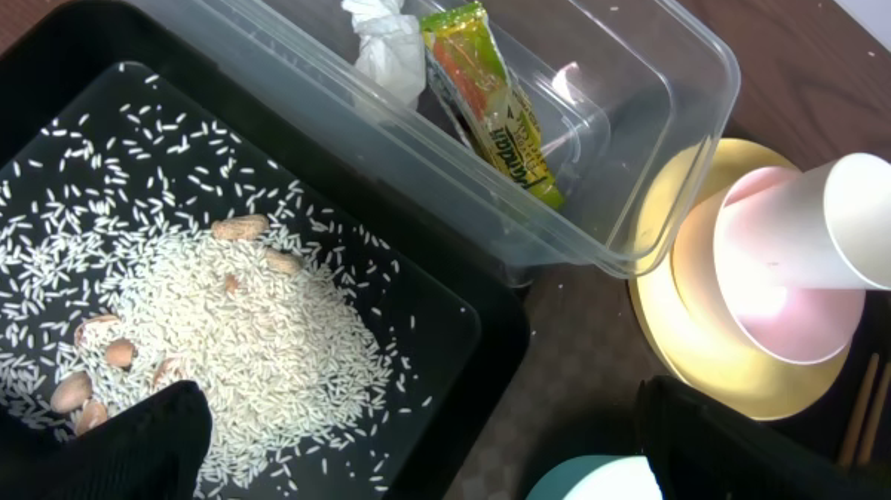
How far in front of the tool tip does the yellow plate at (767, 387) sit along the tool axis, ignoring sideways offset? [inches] 6.6 in.
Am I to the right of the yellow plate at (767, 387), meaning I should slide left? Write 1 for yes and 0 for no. 0
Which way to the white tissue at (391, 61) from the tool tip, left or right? Left.
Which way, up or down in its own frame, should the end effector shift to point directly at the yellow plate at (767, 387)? Down.
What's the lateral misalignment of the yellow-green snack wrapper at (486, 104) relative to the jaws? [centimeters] 3.9 cm to the right.
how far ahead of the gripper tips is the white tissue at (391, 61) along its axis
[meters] 0.198 m.
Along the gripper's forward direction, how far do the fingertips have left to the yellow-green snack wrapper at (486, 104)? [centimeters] 21.3 cm.
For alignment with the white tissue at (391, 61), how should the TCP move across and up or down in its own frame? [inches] 0.6 in to the left, then 1.7 in up.
